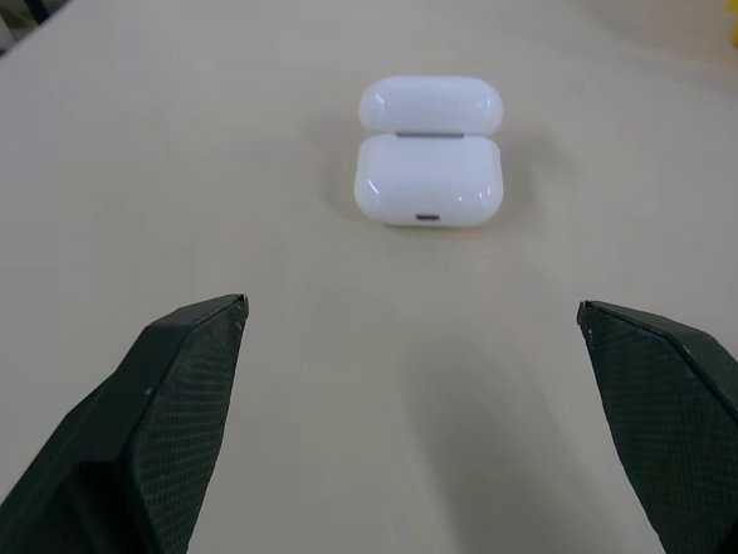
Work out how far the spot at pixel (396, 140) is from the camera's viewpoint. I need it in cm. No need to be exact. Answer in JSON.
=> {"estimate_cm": 18}
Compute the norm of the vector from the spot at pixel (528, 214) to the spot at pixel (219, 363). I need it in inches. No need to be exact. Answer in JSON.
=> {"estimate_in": 5}
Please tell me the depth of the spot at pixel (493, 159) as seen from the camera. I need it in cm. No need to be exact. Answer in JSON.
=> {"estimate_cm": 17}
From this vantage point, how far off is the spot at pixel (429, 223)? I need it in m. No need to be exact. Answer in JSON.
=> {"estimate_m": 0.18}
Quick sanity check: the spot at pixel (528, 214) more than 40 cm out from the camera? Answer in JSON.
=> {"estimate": false}
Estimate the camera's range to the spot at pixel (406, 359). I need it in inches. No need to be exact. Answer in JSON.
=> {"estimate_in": 6}
